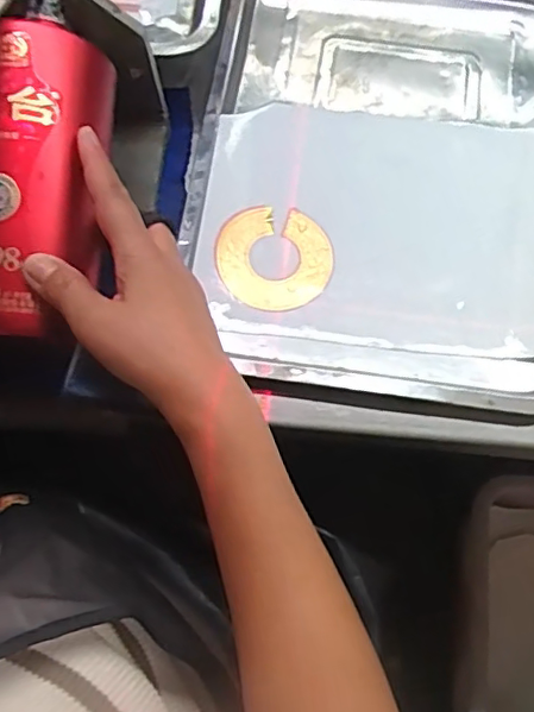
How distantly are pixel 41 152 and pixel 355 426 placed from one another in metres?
0.25

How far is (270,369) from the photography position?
17.21 inches

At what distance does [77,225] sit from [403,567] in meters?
0.88

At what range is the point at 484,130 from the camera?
529mm

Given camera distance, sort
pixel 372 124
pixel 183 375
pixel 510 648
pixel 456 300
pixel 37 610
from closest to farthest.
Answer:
pixel 37 610
pixel 183 375
pixel 456 300
pixel 372 124
pixel 510 648

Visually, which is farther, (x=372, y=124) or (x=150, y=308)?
(x=372, y=124)

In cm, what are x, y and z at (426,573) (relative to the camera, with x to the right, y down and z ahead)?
(26.6, 36.3, 108.0)

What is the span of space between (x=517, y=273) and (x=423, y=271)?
0.227 ft

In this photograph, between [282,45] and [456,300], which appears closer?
[456,300]

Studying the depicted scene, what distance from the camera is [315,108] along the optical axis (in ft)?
1.81

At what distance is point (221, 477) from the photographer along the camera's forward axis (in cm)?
33.1

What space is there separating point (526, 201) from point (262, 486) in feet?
1.08

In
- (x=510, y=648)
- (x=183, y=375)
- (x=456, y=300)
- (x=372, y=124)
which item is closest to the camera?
(x=183, y=375)

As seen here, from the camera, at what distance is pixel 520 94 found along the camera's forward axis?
1.751 feet

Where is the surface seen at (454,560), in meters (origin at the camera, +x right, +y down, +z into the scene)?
(0.309, 0.336, 1.062)

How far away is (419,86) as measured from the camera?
0.54m

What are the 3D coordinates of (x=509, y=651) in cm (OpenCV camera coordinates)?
(36.6, 44.8, 96.5)

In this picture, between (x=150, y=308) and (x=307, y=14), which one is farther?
(x=307, y=14)

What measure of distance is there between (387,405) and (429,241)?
142 mm

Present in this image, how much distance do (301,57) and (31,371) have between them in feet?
1.10

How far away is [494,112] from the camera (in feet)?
1.75

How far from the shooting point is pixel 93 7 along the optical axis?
1.415ft

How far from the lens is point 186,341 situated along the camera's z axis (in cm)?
34.3
